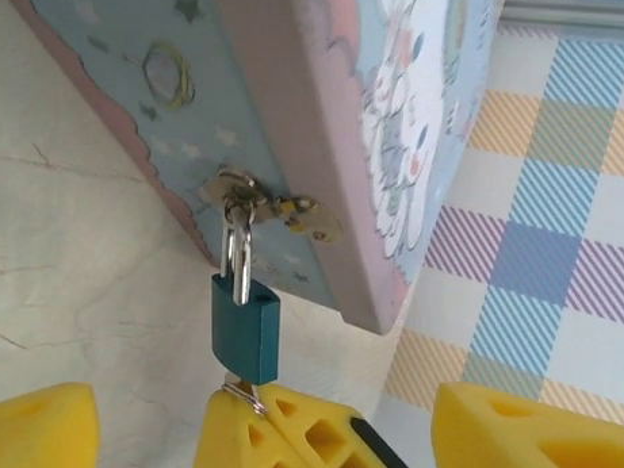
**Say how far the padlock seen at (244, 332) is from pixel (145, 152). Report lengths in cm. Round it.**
6

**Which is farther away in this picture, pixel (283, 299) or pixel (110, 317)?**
pixel (283, 299)

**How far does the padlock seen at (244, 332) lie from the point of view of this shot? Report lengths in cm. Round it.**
14

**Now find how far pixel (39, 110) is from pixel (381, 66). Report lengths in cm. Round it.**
8

